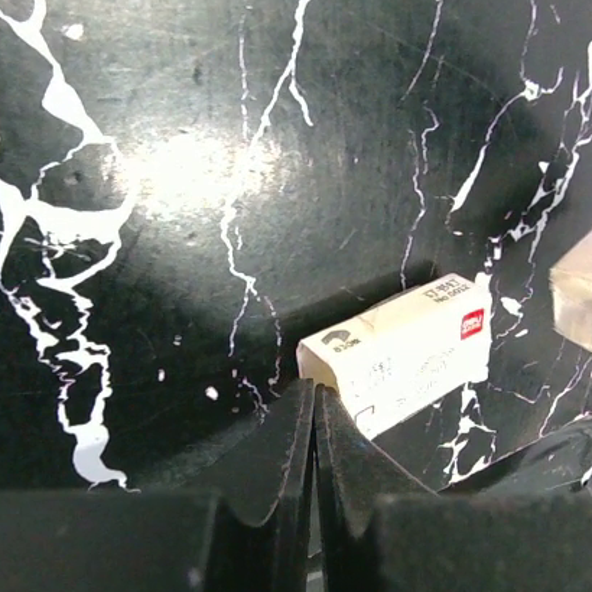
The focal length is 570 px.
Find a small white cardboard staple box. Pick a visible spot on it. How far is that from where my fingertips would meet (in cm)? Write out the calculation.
Where the fingertips would meet: at (312, 397), depth ≈ 14.9 cm
Small white cardboard staple box: at (399, 355), depth ≈ 14.3 cm
Forward = object depth - fingertip depth = 14.3 - 14.9 = -0.6 cm
Right of the fingertips ≈ 2.2 cm
Down from the fingertips ≈ -1.1 cm
Distance = sqrt(forward^2 + right^2 + down^2) = sqrt((-0.6)^2 + 2.2^2 + (-1.1)^2) = 2.5 cm
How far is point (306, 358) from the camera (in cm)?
14.2
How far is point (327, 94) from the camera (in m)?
0.125
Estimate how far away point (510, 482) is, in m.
0.264
